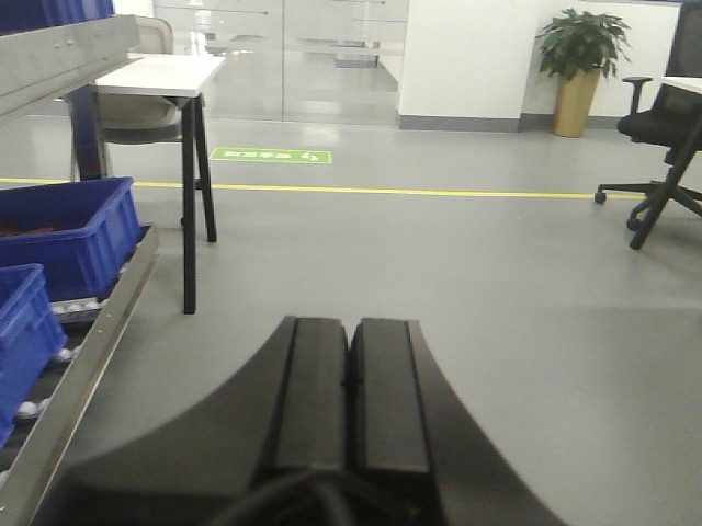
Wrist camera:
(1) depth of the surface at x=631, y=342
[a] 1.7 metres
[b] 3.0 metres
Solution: a
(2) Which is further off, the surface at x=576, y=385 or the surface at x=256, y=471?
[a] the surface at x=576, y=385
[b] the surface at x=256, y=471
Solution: a
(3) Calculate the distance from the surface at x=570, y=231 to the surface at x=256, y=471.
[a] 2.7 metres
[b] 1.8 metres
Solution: a
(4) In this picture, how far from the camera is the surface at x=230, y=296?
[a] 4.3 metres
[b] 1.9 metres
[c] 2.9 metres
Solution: b
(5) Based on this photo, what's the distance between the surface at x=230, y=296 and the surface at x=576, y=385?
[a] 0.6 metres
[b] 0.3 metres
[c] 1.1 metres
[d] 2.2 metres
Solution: c
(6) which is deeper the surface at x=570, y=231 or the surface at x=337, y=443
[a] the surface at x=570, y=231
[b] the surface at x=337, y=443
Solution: a
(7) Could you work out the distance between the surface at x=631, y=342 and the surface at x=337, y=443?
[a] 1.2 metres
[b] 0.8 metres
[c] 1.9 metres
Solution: c
